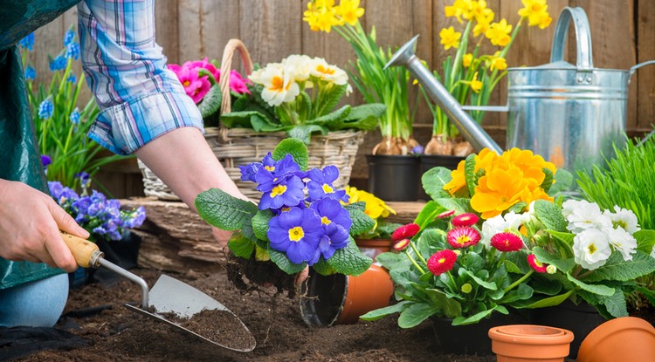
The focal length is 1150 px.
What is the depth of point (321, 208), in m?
1.153
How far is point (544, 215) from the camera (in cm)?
120.2
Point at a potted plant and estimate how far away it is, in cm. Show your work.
Pixel: (288, 221)
Edge pixels: (196, 205), (372, 226)
Apparent size = √((372 − 196)² + (226 − 205)²) = 177 px
Physical size ≈ 18.0 cm
Depth = focal length × physical size ÷ apparent size = 1150 × 18.0 ÷ 177 = 116.9 cm
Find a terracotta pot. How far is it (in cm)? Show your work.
Pixel: (344, 297)
Edge pixels: (300, 307), (392, 284)
Apparent size = √((392 − 300)² + (307 − 284)²) = 95 px
Physical size ≈ 11.1 cm
Depth = focal length × physical size ÷ apparent size = 1150 × 11.1 ÷ 95 = 134.4 cm
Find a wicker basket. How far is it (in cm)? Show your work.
Pixel: (260, 144)
Edge pixels: (138, 161), (361, 140)
Apparent size = √((361 − 138)² + (161 − 140)²) = 224 px
Physical size ≈ 33.0 cm
Depth = focal length × physical size ÷ apparent size = 1150 × 33.0 ÷ 224 = 169.4 cm
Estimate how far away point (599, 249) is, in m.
1.147
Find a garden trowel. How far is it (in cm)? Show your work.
Pixel: (164, 296)
Edge pixels: (61, 235), (253, 346)
Apparent size = √((253 − 61)² + (346 − 235)²) = 222 px
Physical size ≈ 24.6 cm
Depth = focal length × physical size ÷ apparent size = 1150 × 24.6 ÷ 222 = 127.4 cm
